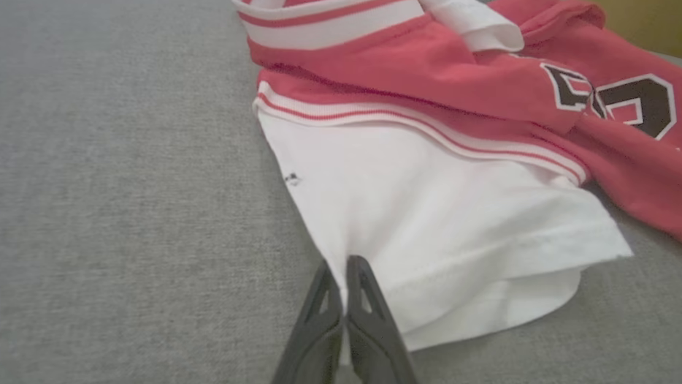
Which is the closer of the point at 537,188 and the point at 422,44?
the point at 537,188

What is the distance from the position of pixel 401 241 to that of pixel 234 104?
0.106 metres

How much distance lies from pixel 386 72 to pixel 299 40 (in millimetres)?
42

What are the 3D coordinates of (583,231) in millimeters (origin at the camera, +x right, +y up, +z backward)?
(90, -14, -130)

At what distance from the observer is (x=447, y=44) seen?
167mm

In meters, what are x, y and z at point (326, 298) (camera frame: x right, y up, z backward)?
(-0.004, -0.027, -0.088)

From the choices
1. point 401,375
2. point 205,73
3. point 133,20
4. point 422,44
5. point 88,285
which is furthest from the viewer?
point 133,20

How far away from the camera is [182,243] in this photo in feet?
0.402

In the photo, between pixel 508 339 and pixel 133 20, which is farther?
pixel 133 20

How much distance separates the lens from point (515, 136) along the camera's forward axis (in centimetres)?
17.0

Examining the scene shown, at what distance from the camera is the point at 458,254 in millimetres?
121

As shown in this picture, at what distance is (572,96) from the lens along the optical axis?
0.163 metres

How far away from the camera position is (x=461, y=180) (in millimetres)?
152

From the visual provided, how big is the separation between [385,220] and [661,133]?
0.685 ft

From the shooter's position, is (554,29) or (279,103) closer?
(279,103)

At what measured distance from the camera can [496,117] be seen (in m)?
0.165

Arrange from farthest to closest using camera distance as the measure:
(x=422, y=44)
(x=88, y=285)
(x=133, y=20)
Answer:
(x=133, y=20), (x=422, y=44), (x=88, y=285)

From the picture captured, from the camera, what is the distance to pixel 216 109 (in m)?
0.171

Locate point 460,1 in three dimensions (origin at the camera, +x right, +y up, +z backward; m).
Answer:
(0.058, 0.091, -0.181)

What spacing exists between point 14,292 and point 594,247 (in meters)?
0.194

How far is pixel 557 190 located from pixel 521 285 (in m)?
0.041

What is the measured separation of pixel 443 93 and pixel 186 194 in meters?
0.115

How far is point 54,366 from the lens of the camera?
92mm
